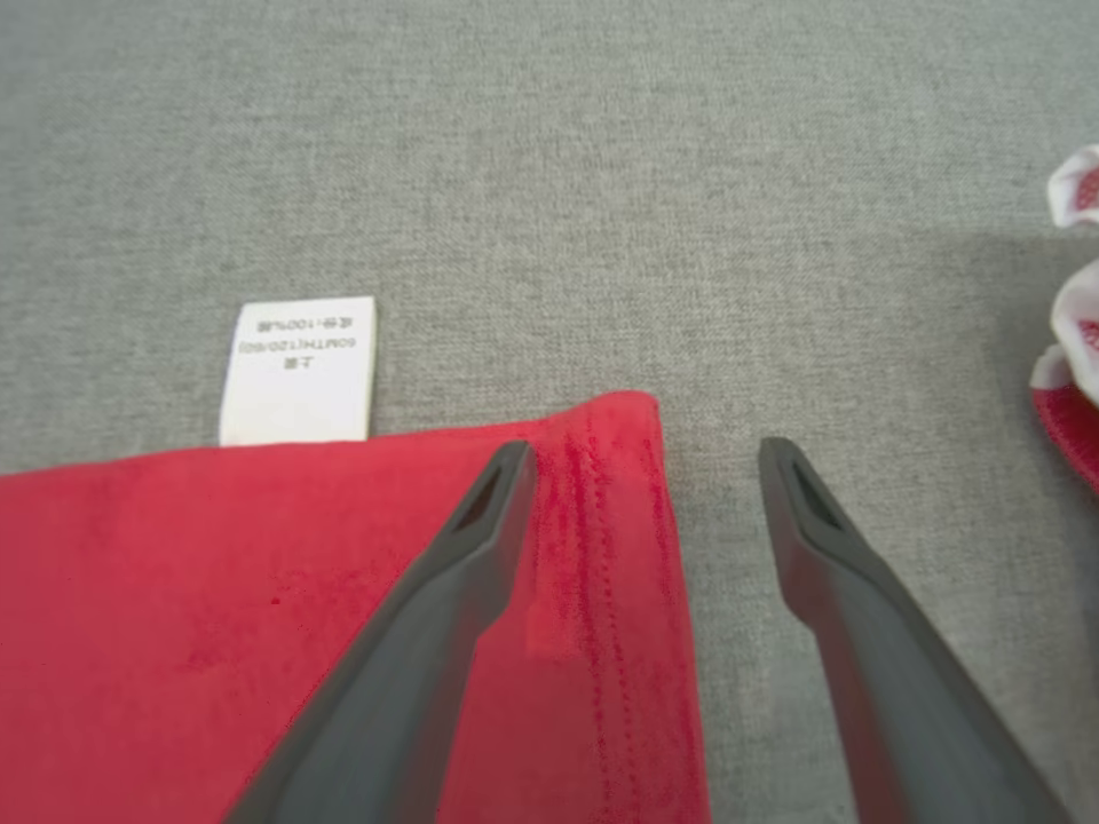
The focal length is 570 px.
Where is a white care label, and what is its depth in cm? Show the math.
Pixel: (300, 367)
Edge pixels: (228, 374), (374, 368)
Size in the image = sqrt((374 - 228)^2 + (374 - 368)^2) = 146 px
Actual size: about 2.9 cm
Depth = focal length * actual size / size in the image = 570 * 2.9 / 146 = 11.3 cm
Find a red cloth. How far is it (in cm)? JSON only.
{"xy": [137, 596], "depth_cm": 9.6}
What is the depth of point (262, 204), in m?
0.123
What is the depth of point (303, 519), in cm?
10.3
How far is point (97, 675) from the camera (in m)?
0.092
